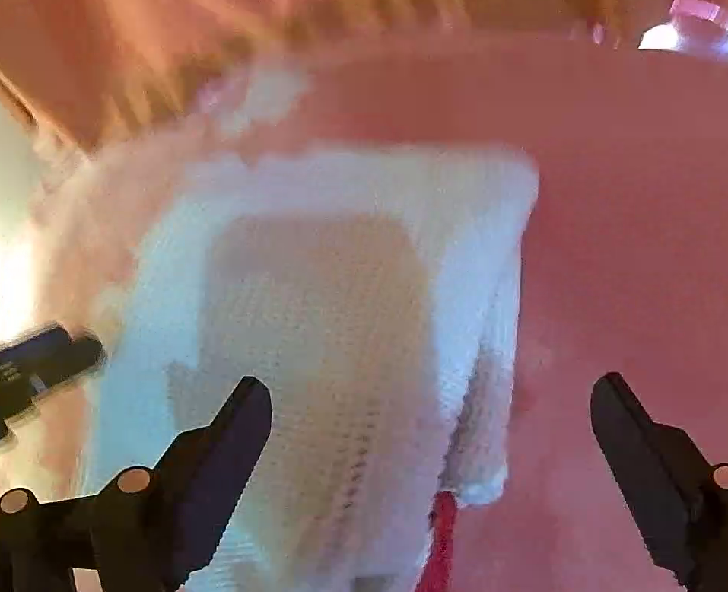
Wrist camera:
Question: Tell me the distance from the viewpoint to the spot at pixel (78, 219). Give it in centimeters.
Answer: 44.8 cm

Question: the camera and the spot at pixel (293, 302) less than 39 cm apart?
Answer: yes

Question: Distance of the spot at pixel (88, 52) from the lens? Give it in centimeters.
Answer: 40.2 cm

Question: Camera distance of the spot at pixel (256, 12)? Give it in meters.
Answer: 0.362 m

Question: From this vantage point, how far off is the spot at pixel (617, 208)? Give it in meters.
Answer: 0.217 m

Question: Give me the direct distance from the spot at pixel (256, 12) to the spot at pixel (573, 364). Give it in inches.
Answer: 15.1 in

